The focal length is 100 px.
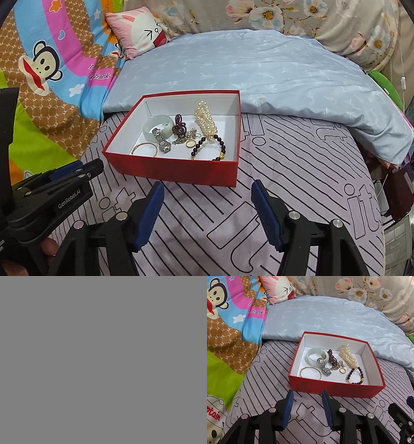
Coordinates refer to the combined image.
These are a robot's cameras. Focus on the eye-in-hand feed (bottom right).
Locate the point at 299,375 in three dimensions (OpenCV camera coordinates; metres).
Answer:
(-0.030, 0.042, 0.264)

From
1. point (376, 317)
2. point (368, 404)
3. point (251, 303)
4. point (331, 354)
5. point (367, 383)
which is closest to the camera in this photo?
point (368, 404)

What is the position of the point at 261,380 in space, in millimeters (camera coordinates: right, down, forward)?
(-136, 54, 239)

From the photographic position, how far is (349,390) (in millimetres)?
191

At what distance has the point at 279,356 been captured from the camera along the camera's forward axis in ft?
1.017

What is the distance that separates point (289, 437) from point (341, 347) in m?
0.315

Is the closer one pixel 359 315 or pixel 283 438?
pixel 283 438

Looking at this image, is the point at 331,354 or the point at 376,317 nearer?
the point at 331,354

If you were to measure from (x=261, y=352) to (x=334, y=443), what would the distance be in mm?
354

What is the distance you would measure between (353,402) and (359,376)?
9.1cm

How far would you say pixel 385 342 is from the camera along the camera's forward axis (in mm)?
382

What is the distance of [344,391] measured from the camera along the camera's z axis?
200mm

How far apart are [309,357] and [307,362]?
0.74 inches

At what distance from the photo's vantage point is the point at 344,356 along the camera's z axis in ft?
1.006

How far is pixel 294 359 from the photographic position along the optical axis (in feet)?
0.722

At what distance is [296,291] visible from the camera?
0.850 m

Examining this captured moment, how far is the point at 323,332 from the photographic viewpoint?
365 millimetres
